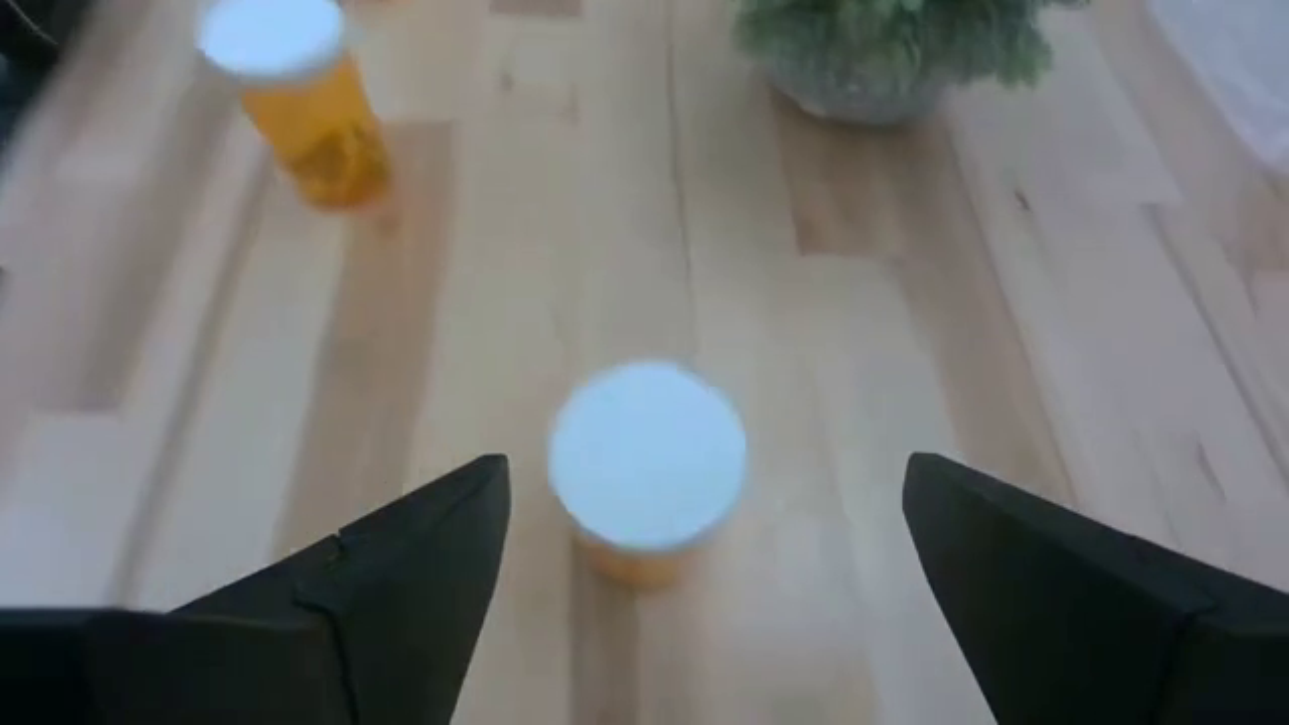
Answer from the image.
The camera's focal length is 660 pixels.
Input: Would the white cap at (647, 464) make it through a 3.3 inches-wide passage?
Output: Yes
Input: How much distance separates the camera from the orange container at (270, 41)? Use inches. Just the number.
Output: 8.4
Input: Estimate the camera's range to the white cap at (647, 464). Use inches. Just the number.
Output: 6.2
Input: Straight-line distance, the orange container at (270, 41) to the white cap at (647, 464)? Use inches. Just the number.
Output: 7.4
